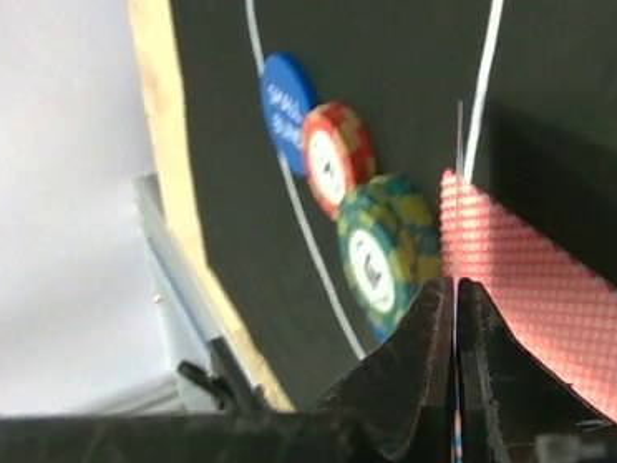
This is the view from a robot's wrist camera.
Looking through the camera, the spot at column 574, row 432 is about 7.3 centimeters away.
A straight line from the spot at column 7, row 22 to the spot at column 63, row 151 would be 12.0 centimeters long.
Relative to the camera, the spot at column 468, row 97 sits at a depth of 18.0 centimeters.
